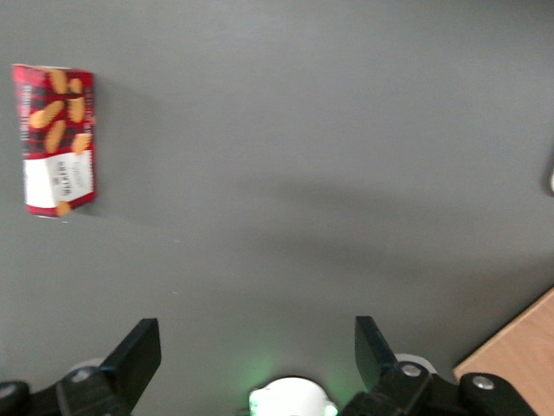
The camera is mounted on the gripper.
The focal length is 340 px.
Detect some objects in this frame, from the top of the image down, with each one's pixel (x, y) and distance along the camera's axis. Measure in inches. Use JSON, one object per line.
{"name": "red snack box", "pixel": [55, 108], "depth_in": 18.6}
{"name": "light wooden board", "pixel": [522, 353], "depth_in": 22.7}

